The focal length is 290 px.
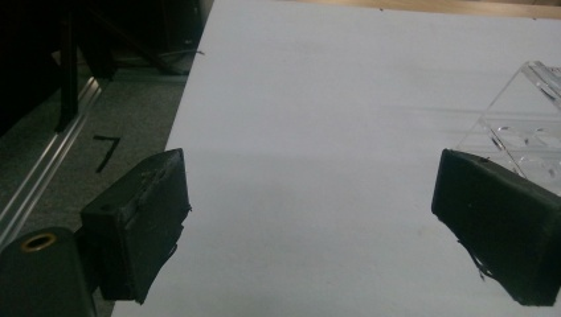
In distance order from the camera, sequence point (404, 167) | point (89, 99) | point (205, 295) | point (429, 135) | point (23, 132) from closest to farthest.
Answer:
point (205, 295) → point (404, 167) → point (429, 135) → point (23, 132) → point (89, 99)

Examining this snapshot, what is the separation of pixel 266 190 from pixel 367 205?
2.36 inches

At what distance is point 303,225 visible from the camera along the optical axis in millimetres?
158

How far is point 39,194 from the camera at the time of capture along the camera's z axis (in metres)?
0.858

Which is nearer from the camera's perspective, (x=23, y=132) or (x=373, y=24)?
(x=373, y=24)

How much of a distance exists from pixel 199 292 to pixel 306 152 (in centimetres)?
10.5

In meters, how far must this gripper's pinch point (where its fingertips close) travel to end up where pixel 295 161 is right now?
0.074

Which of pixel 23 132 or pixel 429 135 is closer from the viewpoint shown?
pixel 429 135

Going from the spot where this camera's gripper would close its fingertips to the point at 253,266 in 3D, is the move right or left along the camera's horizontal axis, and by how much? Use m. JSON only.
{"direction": "left", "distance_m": 0.023}

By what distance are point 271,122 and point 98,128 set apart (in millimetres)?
1075

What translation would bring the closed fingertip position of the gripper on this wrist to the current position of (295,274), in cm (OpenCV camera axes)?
(-0.3, 5.0, 2.6)

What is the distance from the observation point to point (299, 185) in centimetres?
17.5

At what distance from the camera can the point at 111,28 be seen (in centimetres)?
109.0

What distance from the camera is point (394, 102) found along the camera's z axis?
0.234 m

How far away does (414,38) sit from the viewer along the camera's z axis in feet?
1.009

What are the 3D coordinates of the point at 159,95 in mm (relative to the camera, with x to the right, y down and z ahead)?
(-500, -261, 1198)

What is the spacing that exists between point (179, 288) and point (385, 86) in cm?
21.7

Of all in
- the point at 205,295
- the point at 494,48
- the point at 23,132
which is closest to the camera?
the point at 205,295

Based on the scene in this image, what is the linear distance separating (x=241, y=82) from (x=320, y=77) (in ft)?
0.225

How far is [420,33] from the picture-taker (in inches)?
12.45

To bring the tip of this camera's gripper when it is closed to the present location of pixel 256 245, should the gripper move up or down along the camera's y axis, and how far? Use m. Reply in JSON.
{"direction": "down", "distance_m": 0.038}

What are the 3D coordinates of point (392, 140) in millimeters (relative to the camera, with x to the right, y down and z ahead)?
(82, -12, 206)

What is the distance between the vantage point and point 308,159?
0.618 feet

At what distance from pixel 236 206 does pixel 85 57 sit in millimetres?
1321

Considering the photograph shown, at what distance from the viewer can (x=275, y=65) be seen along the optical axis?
254 millimetres

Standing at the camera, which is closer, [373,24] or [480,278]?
[480,278]

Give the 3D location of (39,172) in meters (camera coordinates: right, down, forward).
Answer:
(-0.769, 0.047, 0.911)
